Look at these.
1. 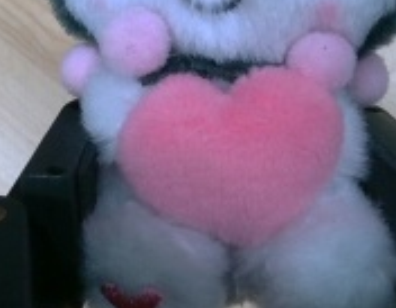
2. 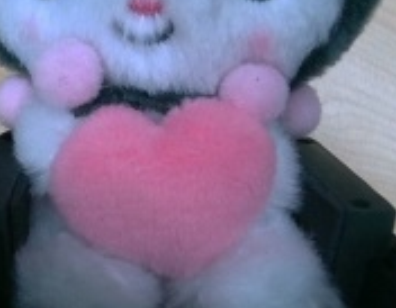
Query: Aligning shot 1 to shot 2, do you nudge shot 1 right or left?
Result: Left
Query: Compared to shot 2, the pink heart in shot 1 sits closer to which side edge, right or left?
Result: Right
